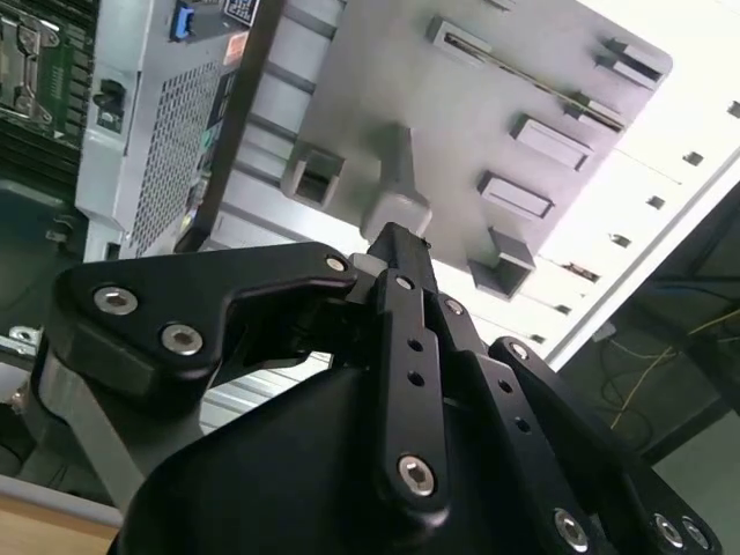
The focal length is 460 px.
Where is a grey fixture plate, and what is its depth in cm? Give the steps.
Position in the image: (384, 75)
Edges: (327, 56), (597, 167)
Size in the image = sqrt((597 - 327)^2 + (167 - 56)^2) = 292 px
Actual size: about 21.4 cm
Distance from the camera = focal length * actual size / size in the image = 460 * 21.4 / 292 = 33.7 cm
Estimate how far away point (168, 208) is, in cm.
28.5
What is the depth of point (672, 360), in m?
1.479
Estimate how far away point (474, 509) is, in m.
0.072
